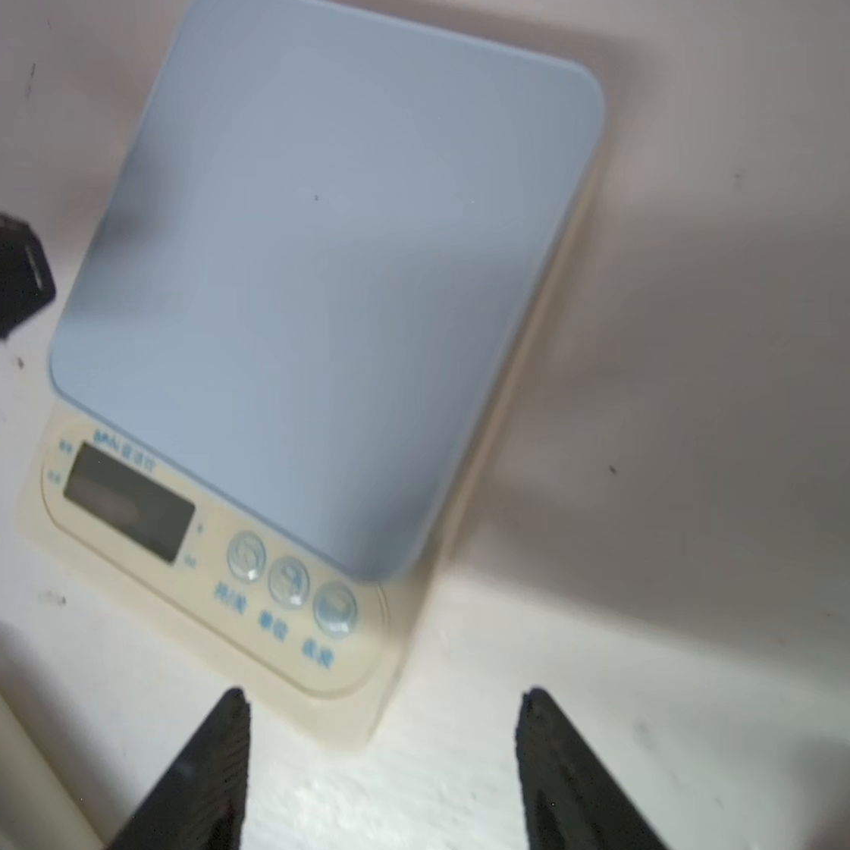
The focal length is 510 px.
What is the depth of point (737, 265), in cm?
13.3
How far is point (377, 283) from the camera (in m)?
0.127
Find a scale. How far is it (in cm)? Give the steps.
Position in the image: (299, 319)
Opposite edges: (173, 635), (417, 25)
Span in pixels = sqrt((417 - 173)^2 + (635 - 25)^2) = 657 px
Physical span ≈ 17.1 cm
Depth = focal length * physical span / span in pixels = 510 * 17.1 / 657 = 13.3 cm
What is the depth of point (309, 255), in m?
0.132
